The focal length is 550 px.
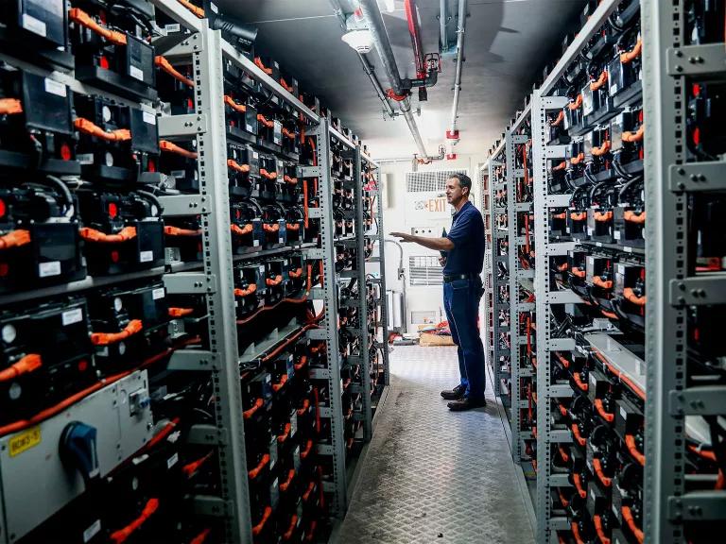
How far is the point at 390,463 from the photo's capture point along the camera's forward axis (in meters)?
4.09

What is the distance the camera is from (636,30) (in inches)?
78.2

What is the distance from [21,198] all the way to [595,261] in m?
2.06

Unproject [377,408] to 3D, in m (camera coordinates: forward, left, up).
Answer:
(5.23, -0.14, -1.31)

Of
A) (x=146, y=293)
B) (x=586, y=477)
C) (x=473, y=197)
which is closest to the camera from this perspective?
(x=146, y=293)

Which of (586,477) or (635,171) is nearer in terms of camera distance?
(635,171)

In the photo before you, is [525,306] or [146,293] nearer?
[146,293]

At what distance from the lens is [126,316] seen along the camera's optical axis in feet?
5.15

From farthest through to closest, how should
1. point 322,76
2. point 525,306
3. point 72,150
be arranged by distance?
point 322,76
point 525,306
point 72,150

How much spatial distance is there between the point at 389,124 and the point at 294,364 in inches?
181

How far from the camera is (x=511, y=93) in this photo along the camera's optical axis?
5.34 m

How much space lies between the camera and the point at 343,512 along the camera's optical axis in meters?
3.37

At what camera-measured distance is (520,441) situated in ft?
13.1

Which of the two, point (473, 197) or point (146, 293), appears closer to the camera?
point (146, 293)

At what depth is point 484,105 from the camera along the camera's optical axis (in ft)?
19.2

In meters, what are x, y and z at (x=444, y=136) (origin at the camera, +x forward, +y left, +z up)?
(7.79, -1.17, 1.94)

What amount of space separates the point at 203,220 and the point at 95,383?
667 mm

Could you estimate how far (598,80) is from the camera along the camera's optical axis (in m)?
2.20

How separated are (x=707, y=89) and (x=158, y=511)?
81.6 inches

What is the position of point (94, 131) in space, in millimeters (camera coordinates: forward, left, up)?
(1414, 698, 364)

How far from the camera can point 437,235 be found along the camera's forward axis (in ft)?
29.6

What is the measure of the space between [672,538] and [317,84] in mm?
4479

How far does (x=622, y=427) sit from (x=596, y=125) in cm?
130
